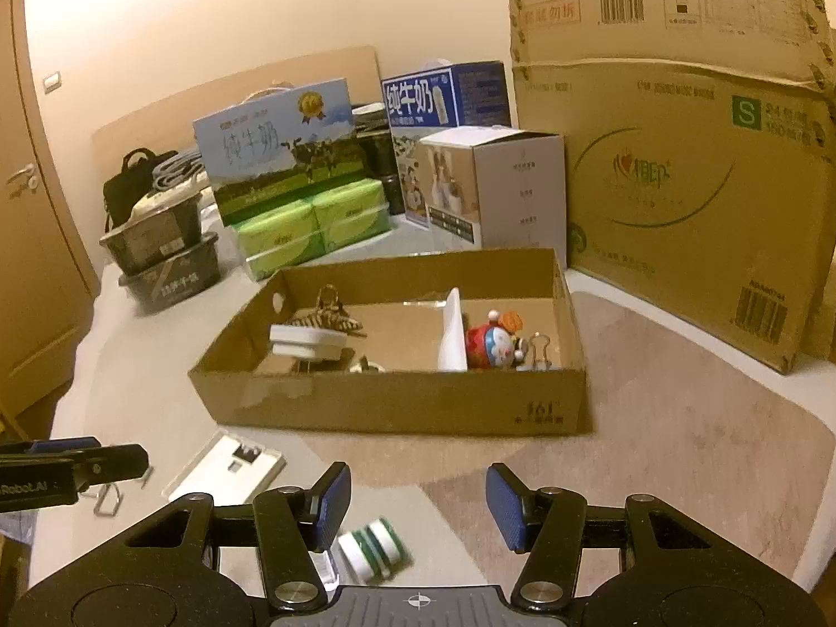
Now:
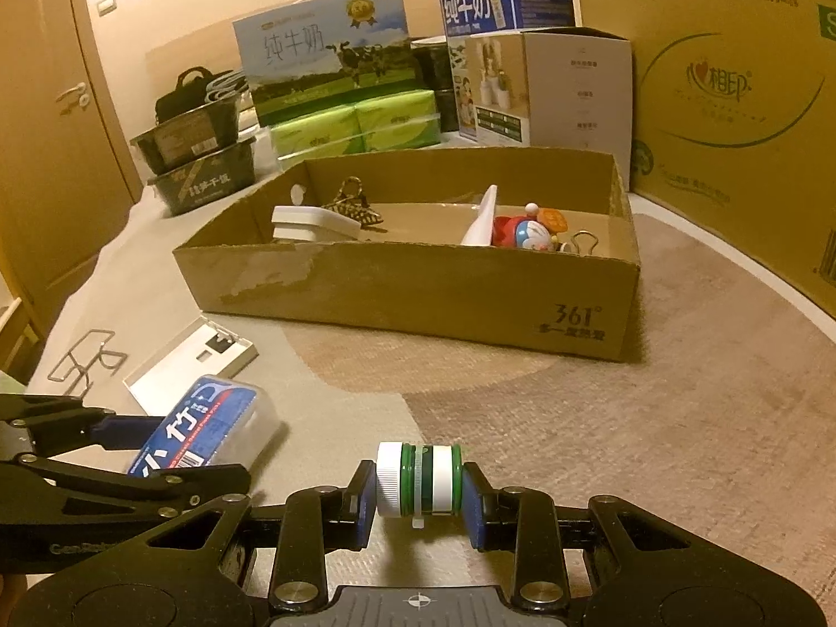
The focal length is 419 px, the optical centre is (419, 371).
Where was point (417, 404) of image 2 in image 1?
[432, 491]
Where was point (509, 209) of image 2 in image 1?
[469, 304]
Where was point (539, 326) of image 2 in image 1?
[514, 419]
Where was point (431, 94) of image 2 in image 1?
[379, 185]
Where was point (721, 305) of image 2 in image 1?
[653, 369]
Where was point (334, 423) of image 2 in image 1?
[371, 515]
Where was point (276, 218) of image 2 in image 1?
[273, 337]
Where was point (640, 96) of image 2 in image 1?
[573, 185]
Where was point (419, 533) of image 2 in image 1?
hidden
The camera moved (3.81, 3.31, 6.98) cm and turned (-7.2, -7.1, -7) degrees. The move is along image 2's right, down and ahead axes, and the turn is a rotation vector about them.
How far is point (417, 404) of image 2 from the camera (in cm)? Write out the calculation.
Match in image 1: (432, 491)
Lens distortion: small
Without the rotation = (432, 491) rotated by (7.2, 7.1, 7) degrees = (472, 440)
Parallax in x = 472 - 417 = 55 px
Pixels from centre = 472 - 419 = 53 px
Depth = (focal length · move right - pixels from centre · move ahead) / parallax = (419 · 3.81 - 53 · 6.98) / 55 = (1596.39 - 369.94) / 55 = 1226.45 / 55 = 22.3 cm
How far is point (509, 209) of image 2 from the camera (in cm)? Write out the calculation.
Match in image 1: (469, 304)
Lens distortion: too large to triangulate
Depth ≈ 37.9 cm
